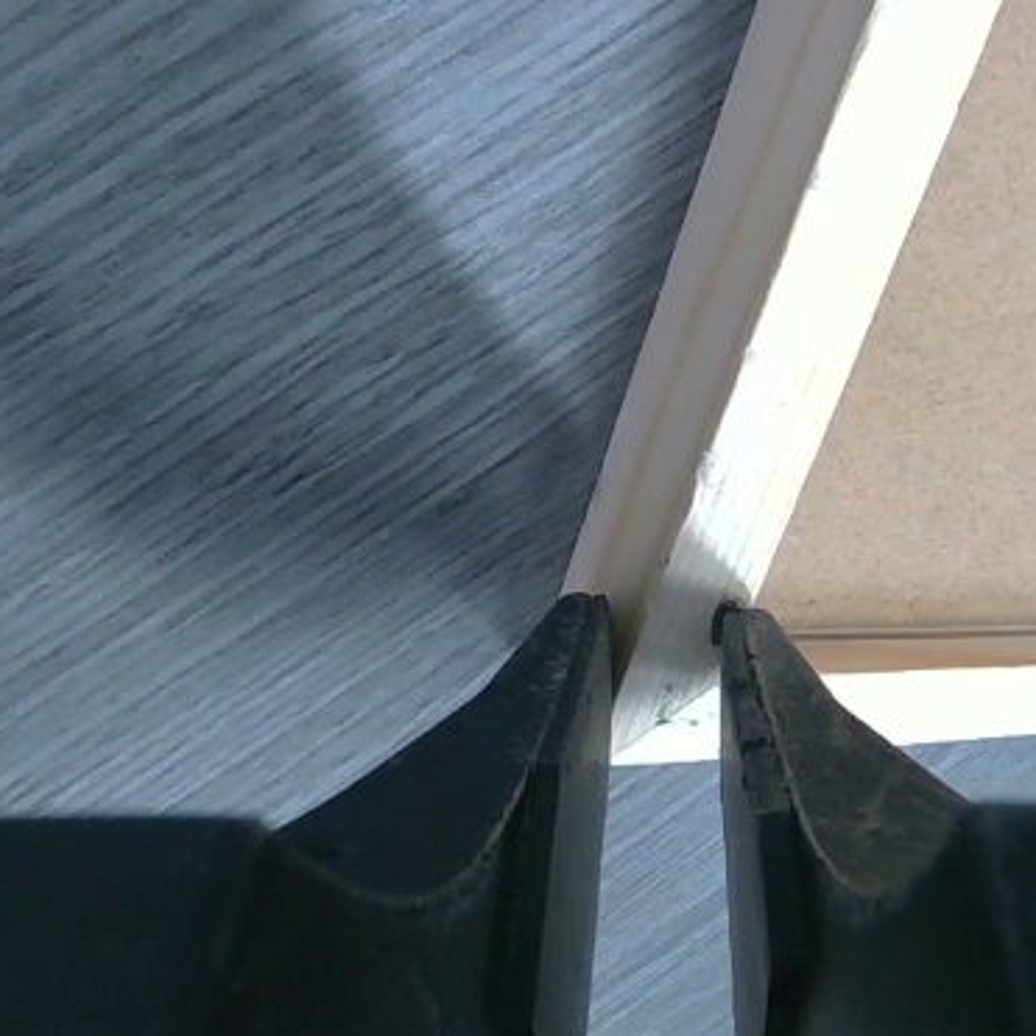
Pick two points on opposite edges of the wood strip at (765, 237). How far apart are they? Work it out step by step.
Real size ≈ 2.4 cm
Opposite edges: (690, 207), (884, 286)
Size in pixels = √((884 − 690)² + (286 − 207)²) = 209 px
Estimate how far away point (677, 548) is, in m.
0.139
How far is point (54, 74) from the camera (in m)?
0.104
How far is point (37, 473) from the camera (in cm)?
12.2
